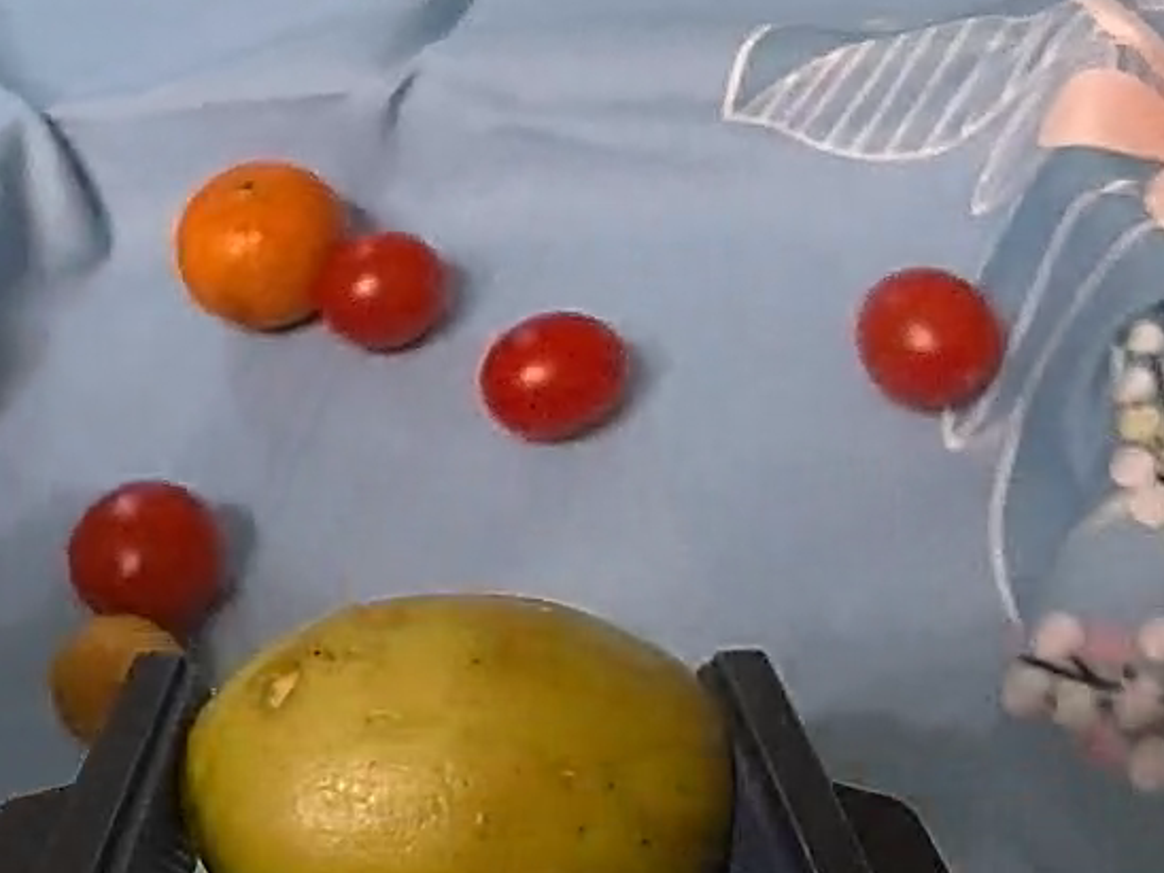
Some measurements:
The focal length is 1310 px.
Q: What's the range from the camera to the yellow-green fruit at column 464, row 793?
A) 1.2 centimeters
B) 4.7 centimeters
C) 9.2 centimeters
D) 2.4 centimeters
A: C)
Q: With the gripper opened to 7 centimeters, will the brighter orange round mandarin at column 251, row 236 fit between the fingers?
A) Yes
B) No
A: A)
